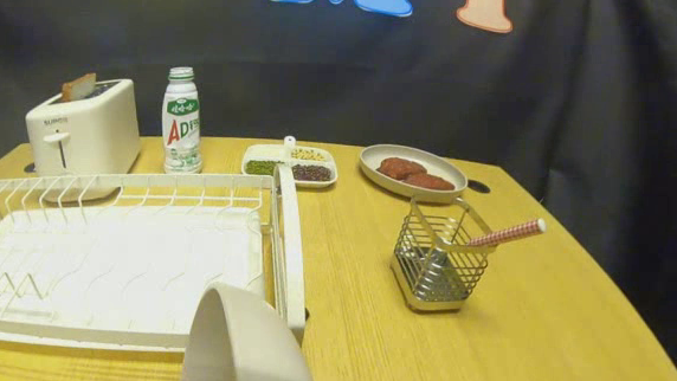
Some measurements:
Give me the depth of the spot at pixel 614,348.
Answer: 330 millimeters.
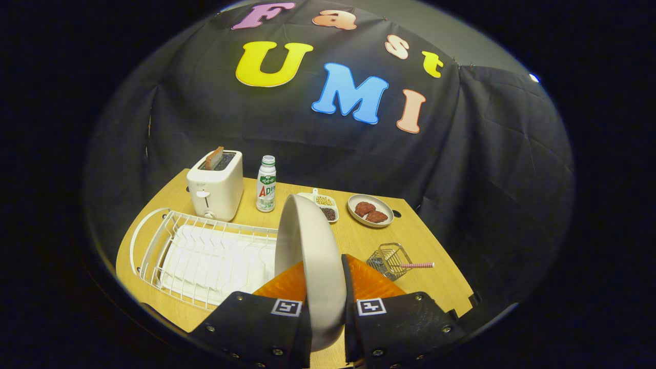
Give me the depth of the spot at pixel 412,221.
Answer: 617 millimeters.
